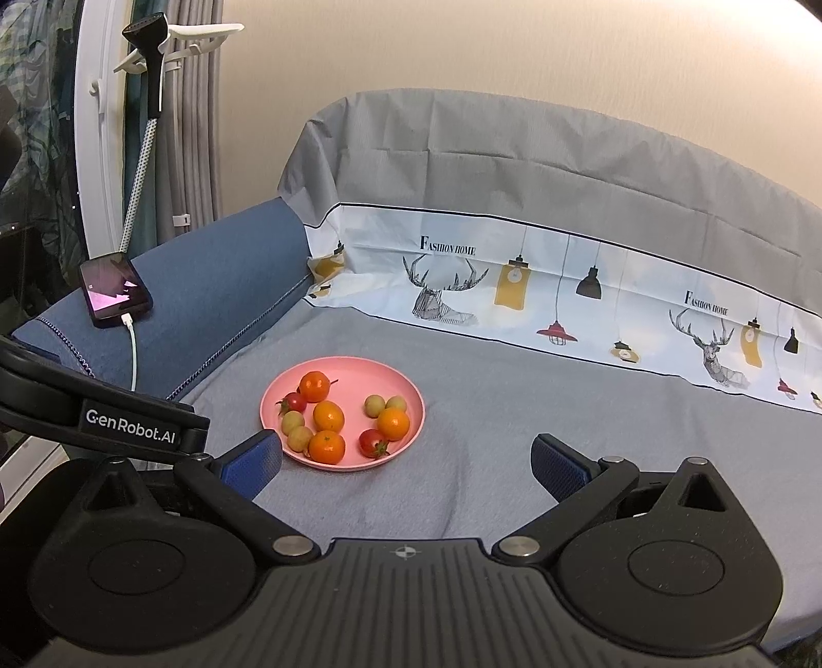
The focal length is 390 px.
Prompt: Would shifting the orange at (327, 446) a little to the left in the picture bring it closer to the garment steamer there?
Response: yes

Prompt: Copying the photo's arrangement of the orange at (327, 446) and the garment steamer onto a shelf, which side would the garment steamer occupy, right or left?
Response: left

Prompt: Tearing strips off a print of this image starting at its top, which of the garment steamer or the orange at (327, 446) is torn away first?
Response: the garment steamer

